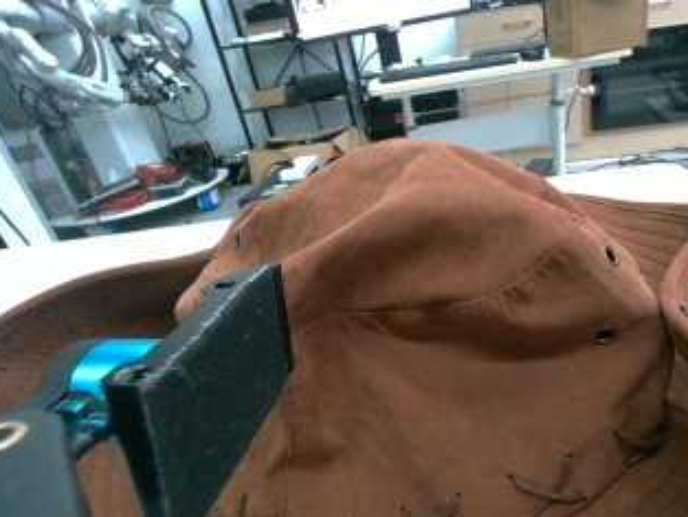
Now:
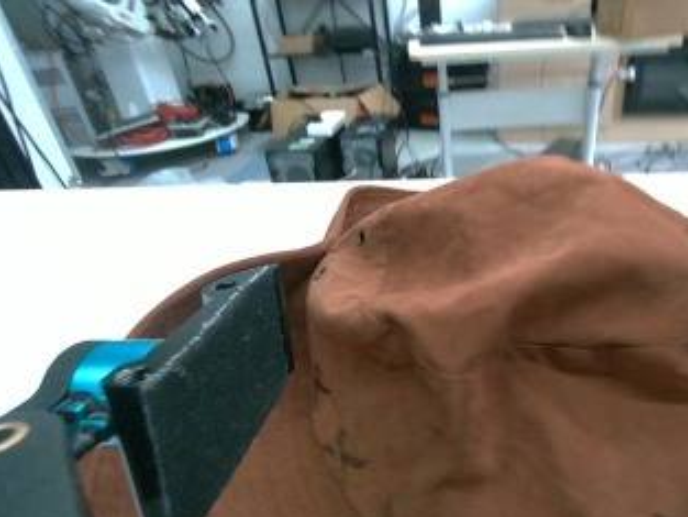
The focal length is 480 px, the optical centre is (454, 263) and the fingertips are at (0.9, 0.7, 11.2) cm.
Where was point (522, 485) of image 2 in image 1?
[371, 458]
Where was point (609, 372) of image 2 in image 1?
[454, 335]
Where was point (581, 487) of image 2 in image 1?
[426, 453]
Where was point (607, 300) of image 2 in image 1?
[427, 256]
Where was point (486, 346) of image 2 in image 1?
[308, 315]
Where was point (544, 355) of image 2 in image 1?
[380, 322]
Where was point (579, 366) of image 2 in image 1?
[422, 331]
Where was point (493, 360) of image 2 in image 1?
[325, 332]
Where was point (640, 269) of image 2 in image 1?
[449, 219]
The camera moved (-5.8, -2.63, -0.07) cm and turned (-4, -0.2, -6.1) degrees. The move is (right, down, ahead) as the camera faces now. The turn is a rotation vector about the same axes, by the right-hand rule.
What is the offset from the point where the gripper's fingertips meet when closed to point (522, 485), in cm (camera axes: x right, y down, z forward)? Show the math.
Match in image 1: (371, 458)
Lens distortion: small
Corrected for the turn = (371, 458) rotated by (4, 0.2, 6.1) degrees = (357, 410)
Disparity in x = 357 - 522 = -165 px
Pixels from centre = 357 - 454 = -97 px
Depth = (focal length × move right - pixels from centre × move ahead) / disparity = (480 × (-5.8) - (-97) × (-0.07)) / (-165) = (-2784 - 6.79) / (-165) = -2790.79 / (-165) = 16.9 cm
Right of the camera = (x - centre x) × depth / focal length = (522 - 454) × 16.9 / 480 = 2.4 cm
Down from the camera = (y - centre y) × depth / focal length = (485 - 263) × 16.9 / 480 = 7.8 cm
From the fingertips = (right, down, depth) - fingertips = (2.4, 7.8, 16.9) - (0.9, 0.7, 11.2) = (1.5, 7.1, 5.7) cm
If I closed now, would that point be between the fingertips? no
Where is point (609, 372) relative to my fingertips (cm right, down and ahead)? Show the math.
Match in image 1: (454, 335)
Lens distortion: small
Corrected for the turn = (454, 335) rotated by (4, 0.2, 6.1) degrees = (450, 301)
Disparity in x = 450 - 609 = -159 px
Pixels from centre = 450 - 454 = -4 px
Depth = (focal length × move right - pixels from centre × move ahead) / disparity = (480 × (-5.8) - (-4) × (-0.07)) / (-159) = (-2784 - 0.28) / (-159) = -2784.28 / (-159) = 17.5 cm
Right of the camera = (x - centre x) × depth / focal length = (609 - 454) × 17.5 / 480 = 5.7 cm
Down from the camera = (y - centre y) × depth / focal length = (372 - 263) × 17.5 / 480 = 4.0 cm
From the fingertips = (right, down, depth) - fingertips = (5.7, 4.0, 17.5) - (0.9, 0.7, 11.2) = (4.8, 3.3, 6.3) cm
If I closed now, would that point be between the fingertips? no
